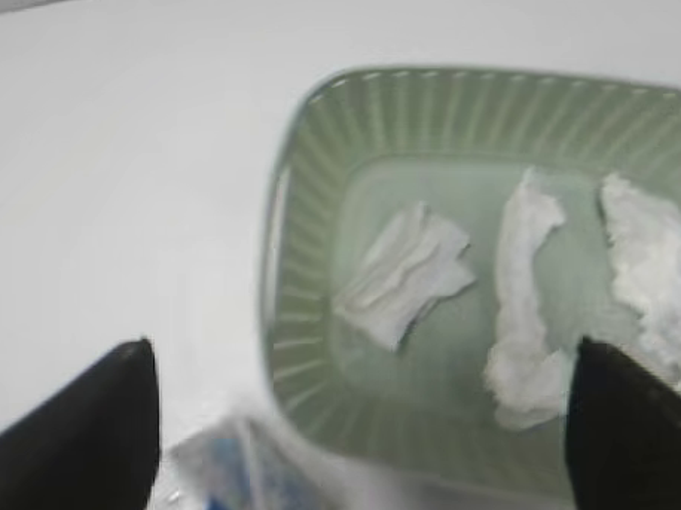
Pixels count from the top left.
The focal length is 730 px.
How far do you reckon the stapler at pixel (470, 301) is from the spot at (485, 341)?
I can't answer that: there isn't a stapler in the photo.
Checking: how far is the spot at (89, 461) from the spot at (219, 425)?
I get 24.7 cm.
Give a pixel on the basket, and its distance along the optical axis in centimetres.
(317, 255), 33.9 cm
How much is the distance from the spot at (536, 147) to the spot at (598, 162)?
I get 3.1 cm.
